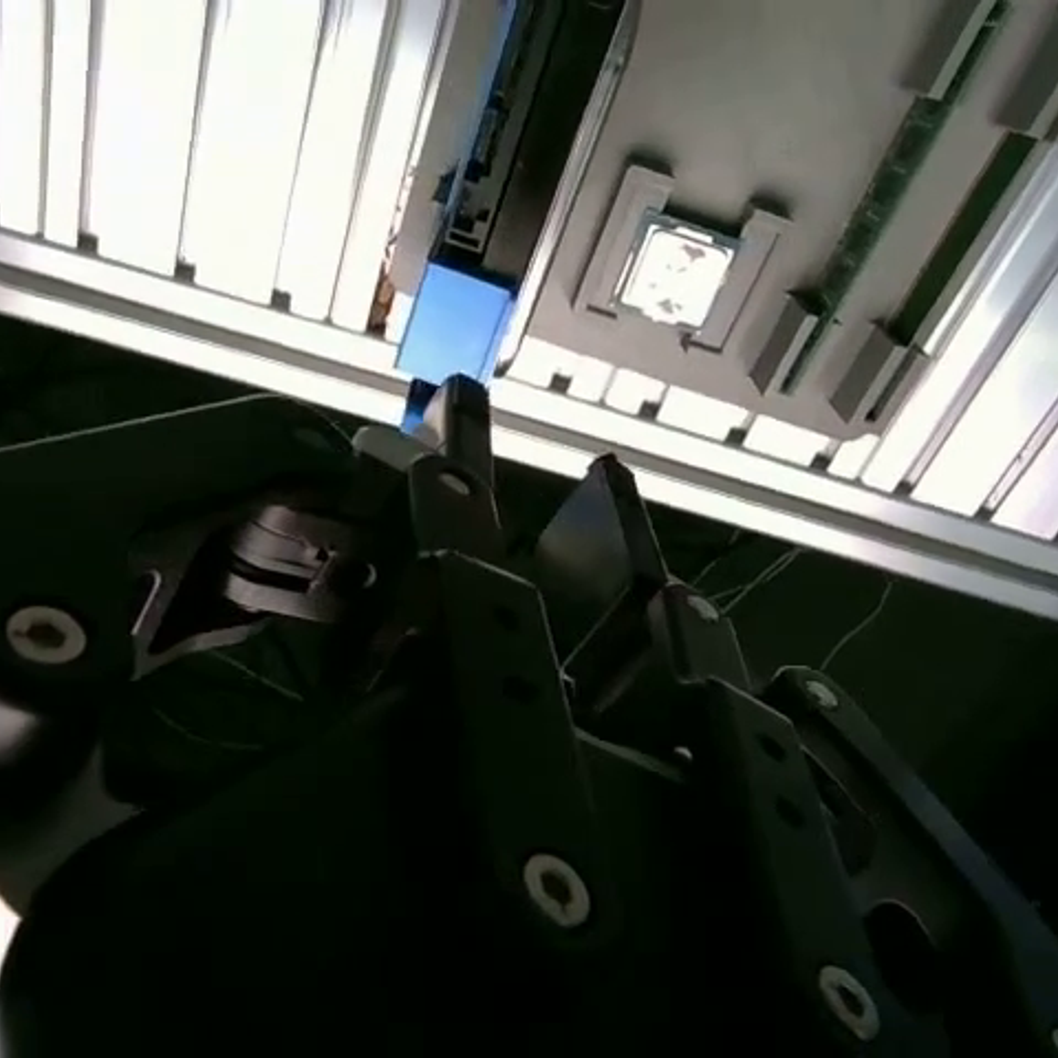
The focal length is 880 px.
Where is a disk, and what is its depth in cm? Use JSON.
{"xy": [455, 331], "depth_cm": 19.0}
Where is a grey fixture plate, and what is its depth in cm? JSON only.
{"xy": [790, 113], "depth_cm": 29.6}
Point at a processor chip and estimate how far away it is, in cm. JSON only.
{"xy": [668, 265], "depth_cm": 31.5}
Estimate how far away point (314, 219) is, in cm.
33.3
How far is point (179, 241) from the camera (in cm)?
34.1
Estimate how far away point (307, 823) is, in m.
0.07
